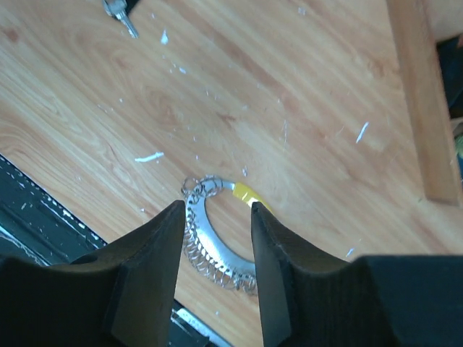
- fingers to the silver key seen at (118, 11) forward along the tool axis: 25.9 centimetres
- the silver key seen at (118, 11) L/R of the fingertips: left
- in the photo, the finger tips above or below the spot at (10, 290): above
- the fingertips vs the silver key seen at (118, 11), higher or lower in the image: lower
